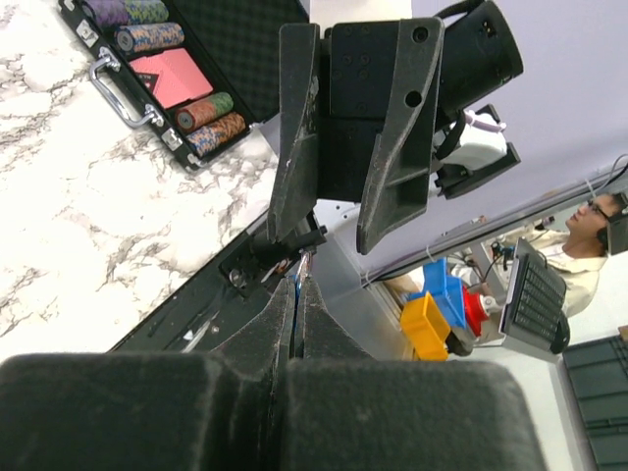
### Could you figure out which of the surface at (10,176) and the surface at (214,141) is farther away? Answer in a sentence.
Of the surface at (10,176) and the surface at (214,141), the more remote from the camera is the surface at (214,141).

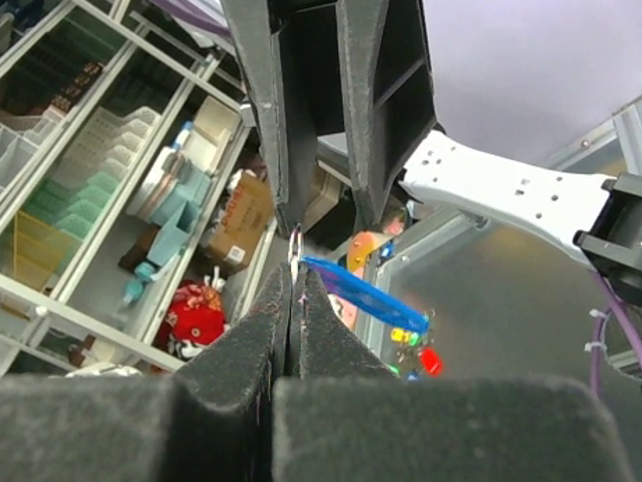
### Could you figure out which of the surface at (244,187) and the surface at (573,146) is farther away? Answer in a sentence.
Of the surface at (244,187) and the surface at (573,146), the more remote from the camera is the surface at (244,187).

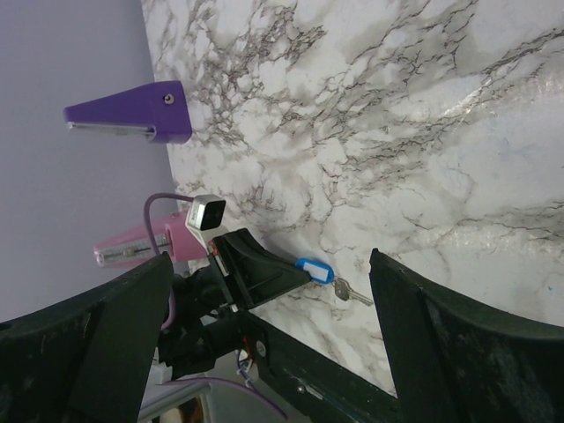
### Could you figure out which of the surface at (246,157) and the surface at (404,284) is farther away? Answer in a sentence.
Of the surface at (246,157) and the surface at (404,284), the more remote from the camera is the surface at (246,157).

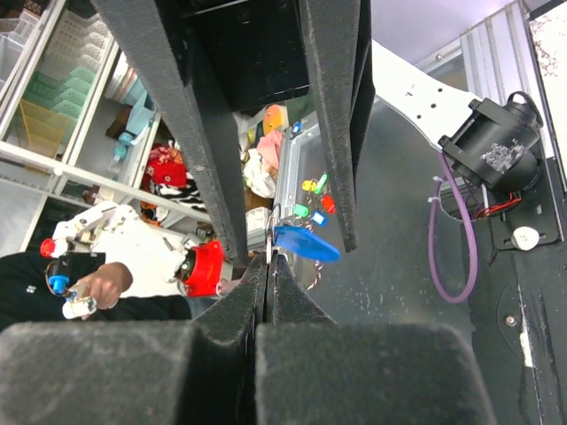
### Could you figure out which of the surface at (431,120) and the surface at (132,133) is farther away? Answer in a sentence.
Of the surface at (431,120) and the surface at (132,133), the more remote from the camera is the surface at (132,133).

